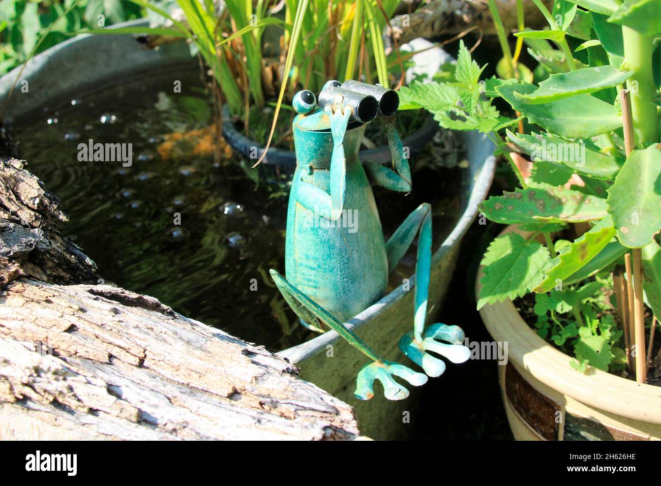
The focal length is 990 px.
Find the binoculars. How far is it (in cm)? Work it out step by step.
Location: (361, 99)
Opposite edges: (321, 91), (398, 105)
Apparent size = sqrt((398 - 321)^2 + (105 - 91)^2) = 78 px
Real size ≈ 6.3 cm
Distance from the camera = focal length * real size / apparent size = 990 * 6.3 / 78 = 80.0 cm
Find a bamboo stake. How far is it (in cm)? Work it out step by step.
Location: (636, 262)
Opposite edges: (626, 89), (641, 381)
Apparent size = sqrt((641 - 626)^2 + (381 - 89)^2) = 292 px
Real size ≈ 24.8 cm
Distance from the camera = focal length * real size / apparent size = 990 * 24.8 / 292 = 84.1 cm
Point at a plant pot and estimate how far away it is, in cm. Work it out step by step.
Location: (290, 156)
Opposite edges: (231, 144), (435, 134)
Apparent size = sqrt((435 - 231)^2 + (144 - 134)^2) = 204 px
Real size ≈ 23.1 cm
Distance from the camera = focal length * real size / apparent size = 990 * 23.1 / 204 = 112.1 cm
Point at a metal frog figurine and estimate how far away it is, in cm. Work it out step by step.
Location: (355, 234)
Opposite edges: (326, 83), (394, 398)
Apparent size = sqrt((394 - 326)^2 + (398 - 83)^2) = 322 px
Real size ≈ 27.6 cm
Distance from the camera = focal length * real size / apparent size = 990 * 27.6 / 322 = 84.9 cm
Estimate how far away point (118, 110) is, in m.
1.296
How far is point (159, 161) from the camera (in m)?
1.210
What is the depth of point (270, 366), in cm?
75.5
